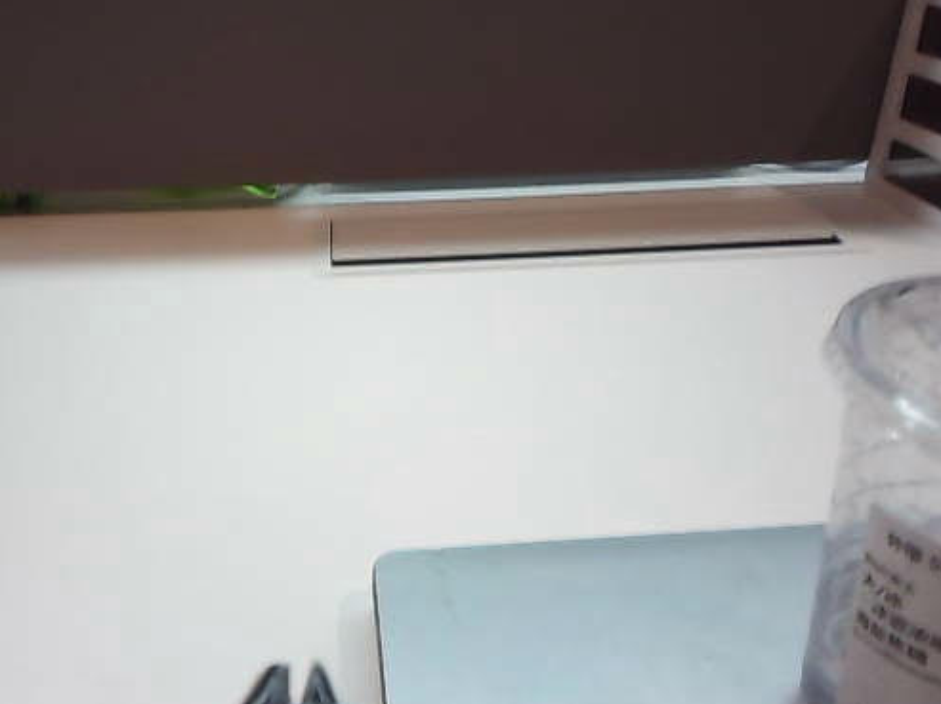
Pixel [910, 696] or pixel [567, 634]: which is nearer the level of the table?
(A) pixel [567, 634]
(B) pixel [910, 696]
A
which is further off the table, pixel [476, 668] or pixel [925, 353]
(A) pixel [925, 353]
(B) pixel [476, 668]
A
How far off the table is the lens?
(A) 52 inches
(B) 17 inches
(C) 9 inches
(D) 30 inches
C
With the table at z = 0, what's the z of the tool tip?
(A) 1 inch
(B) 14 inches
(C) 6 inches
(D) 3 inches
C
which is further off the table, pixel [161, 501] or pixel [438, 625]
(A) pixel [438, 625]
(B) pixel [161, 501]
A
